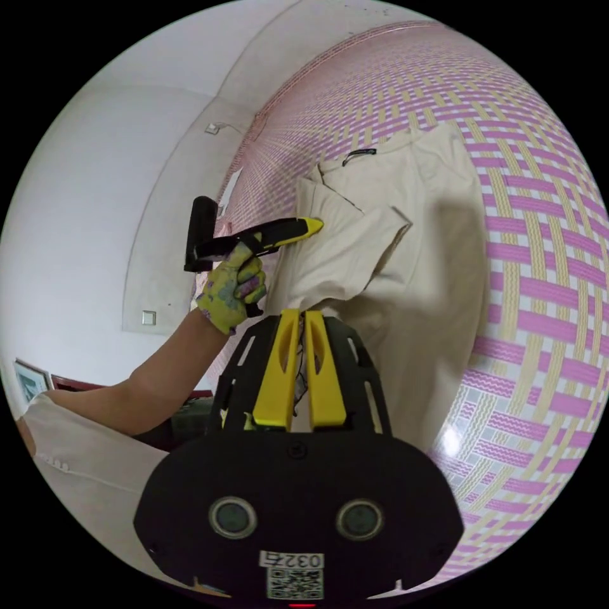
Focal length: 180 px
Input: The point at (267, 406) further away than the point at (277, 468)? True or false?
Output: True.
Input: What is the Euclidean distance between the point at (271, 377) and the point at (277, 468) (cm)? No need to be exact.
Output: Approximately 4 cm.
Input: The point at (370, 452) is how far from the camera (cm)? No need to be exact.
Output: Approximately 4 cm.
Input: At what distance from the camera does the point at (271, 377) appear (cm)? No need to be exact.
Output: Approximately 7 cm.
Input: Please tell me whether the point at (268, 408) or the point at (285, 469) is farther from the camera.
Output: The point at (268, 408).
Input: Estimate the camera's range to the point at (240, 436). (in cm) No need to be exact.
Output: Approximately 5 cm.
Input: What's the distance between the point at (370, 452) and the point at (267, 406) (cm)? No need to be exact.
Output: Approximately 4 cm.
